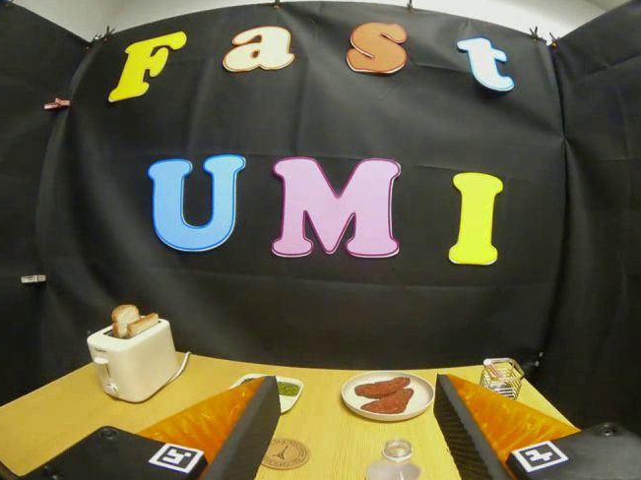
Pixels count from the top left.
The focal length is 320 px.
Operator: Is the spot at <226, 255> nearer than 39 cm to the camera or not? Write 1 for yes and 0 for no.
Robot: 0
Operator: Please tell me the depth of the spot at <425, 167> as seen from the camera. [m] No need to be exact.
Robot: 0.84 m
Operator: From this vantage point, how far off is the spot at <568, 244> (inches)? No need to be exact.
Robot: 32 in
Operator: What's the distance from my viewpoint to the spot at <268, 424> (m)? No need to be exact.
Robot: 0.12 m
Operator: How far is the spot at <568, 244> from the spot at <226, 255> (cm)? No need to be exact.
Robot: 104 cm
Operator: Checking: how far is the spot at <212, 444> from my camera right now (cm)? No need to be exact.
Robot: 8 cm
